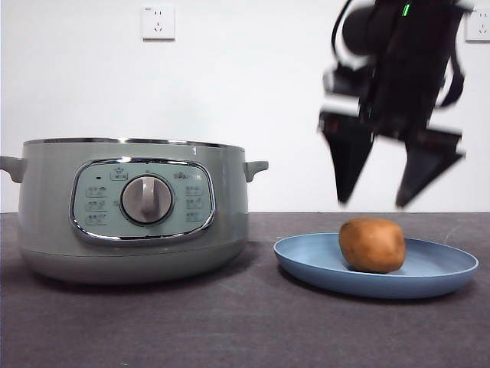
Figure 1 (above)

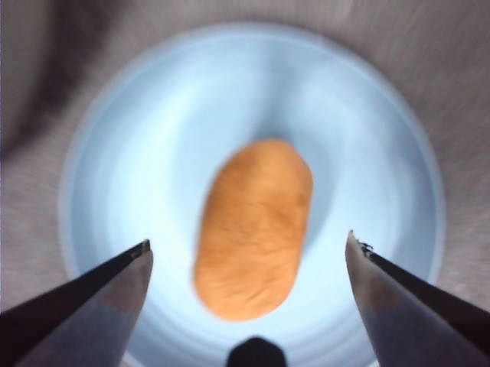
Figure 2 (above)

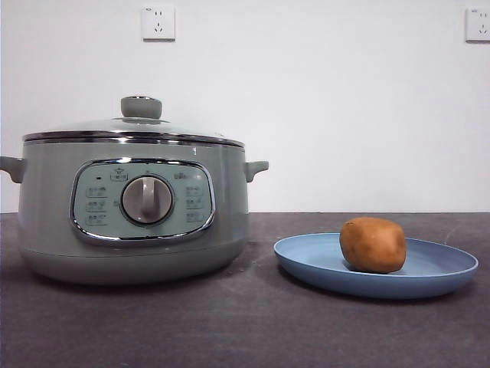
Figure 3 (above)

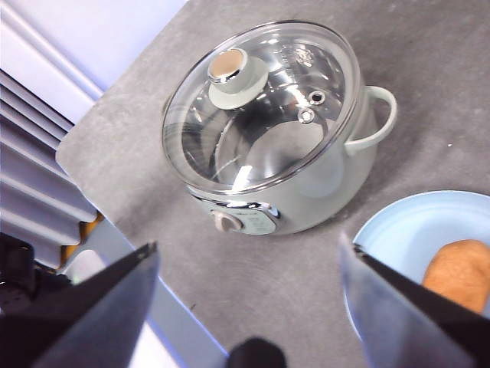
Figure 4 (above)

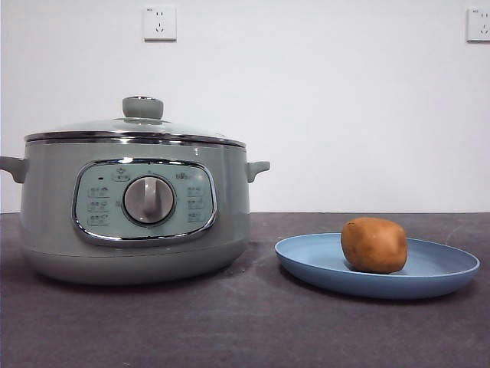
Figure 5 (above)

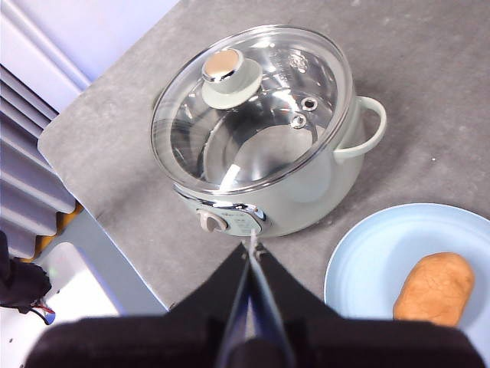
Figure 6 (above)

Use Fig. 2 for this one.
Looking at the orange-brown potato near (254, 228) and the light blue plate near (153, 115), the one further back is the light blue plate.
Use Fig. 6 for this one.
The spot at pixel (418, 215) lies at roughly 38.0 centimeters from the camera.
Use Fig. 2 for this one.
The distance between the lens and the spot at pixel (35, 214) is 21.7 centimeters.
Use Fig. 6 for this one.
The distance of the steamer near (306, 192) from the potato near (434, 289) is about 14.4 centimeters.
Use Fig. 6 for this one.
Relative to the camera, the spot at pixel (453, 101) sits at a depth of 45.2 centimeters.
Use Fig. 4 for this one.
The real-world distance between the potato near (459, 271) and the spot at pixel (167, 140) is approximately 33.2 centimeters.
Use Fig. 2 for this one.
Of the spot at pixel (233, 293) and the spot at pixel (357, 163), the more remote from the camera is the spot at pixel (357, 163).
